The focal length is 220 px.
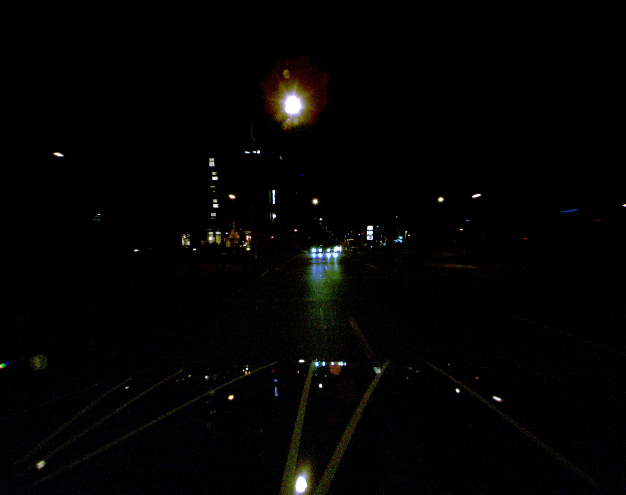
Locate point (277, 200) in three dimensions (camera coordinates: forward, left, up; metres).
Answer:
(52.05, 8.66, 11.69)

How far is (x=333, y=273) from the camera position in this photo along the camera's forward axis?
42.5 ft

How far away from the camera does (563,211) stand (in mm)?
6439

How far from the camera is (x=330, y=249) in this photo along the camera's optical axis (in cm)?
4784

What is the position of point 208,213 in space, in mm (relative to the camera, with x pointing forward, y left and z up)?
(45863, 22077, 7662)

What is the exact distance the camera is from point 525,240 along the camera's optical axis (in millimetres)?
37737

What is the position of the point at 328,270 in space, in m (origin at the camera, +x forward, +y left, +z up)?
(14.74, -0.94, -1.37)

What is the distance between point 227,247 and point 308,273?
107 feet

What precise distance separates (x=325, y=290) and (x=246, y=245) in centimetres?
3661

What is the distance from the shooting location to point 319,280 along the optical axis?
10.7 meters

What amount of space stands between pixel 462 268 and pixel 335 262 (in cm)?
1007

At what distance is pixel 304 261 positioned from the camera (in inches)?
866

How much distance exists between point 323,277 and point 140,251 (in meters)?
37.1

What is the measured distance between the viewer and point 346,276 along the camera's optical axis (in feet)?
37.7

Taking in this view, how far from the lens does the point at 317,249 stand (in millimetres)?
49953

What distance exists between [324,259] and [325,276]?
11.6 metres

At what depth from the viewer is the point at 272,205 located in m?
46.9
